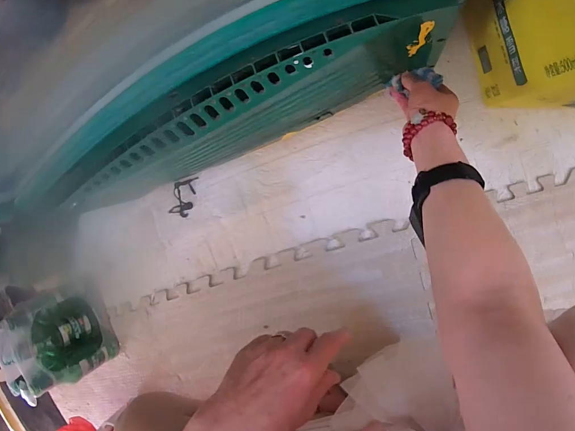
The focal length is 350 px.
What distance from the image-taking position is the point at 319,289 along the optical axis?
0.564 metres

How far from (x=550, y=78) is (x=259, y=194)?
453 millimetres

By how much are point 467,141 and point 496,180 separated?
7.8cm

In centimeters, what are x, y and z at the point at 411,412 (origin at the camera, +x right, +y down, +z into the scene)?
(11.8, 19.7, 29.0)

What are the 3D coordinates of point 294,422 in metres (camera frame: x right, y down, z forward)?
(-0.001, 0.163, 0.241)

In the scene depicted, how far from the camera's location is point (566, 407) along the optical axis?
125mm

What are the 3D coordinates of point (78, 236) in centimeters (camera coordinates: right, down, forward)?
(-47.9, 3.1, 68.5)

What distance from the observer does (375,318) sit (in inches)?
21.27

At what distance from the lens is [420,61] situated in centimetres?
40.5

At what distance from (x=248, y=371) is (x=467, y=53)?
1.758 ft

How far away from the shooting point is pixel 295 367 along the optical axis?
254 mm

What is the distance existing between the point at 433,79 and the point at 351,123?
16.5 cm

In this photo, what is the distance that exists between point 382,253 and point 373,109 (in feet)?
0.758

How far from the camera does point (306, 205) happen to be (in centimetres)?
56.1

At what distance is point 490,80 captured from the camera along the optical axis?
415mm

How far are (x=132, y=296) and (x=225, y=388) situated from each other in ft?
1.682

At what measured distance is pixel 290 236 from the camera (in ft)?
1.870

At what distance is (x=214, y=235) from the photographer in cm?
60.9
